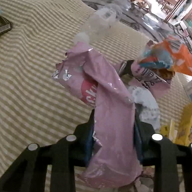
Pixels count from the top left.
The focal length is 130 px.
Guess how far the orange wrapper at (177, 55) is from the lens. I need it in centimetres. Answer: 15.8 centimetres.
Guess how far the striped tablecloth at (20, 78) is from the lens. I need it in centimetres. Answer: 18.4 centimetres.
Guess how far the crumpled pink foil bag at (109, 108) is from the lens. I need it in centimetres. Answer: 10.4 centimetres.
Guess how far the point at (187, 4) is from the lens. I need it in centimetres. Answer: 287.8 centimetres.
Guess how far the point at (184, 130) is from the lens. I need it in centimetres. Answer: 20.1 centimetres.
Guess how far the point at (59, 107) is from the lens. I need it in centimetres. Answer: 19.0 centimetres.
